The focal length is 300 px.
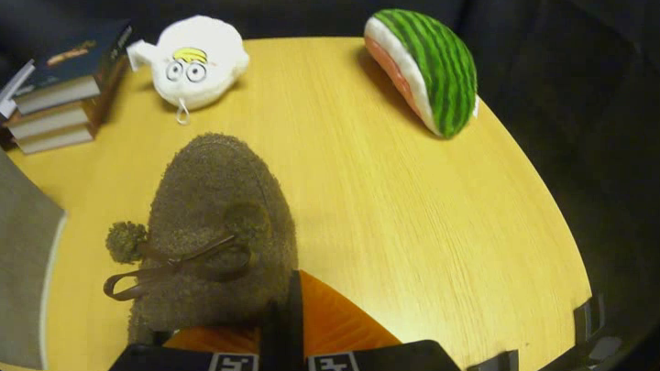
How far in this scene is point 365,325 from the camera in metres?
0.099

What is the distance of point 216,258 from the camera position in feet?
0.365

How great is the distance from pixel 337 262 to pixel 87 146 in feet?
1.370

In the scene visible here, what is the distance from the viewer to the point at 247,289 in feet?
0.354

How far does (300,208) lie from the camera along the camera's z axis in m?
0.331

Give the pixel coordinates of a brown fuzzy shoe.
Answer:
(214, 230)

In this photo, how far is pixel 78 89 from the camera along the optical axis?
28.8cm

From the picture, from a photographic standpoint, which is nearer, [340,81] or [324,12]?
[340,81]

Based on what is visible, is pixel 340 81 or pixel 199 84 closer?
pixel 199 84

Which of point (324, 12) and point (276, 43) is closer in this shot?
point (276, 43)

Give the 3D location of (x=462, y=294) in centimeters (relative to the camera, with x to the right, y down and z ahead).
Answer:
(14.1, 13.2, 27.5)

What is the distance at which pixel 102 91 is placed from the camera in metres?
0.319

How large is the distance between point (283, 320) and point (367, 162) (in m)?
0.302

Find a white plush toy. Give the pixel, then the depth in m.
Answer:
[192, 60], 0.364 m

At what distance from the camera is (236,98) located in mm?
445

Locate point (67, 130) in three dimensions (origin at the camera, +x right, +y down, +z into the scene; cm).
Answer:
(-40.3, -8.7, 32.7)

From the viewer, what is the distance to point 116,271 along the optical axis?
250mm

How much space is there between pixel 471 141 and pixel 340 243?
275 millimetres

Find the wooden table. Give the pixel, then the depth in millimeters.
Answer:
[424,206], 346 millimeters

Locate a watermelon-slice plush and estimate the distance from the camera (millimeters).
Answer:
(429, 70), 369 millimeters

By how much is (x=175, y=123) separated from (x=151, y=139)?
48mm
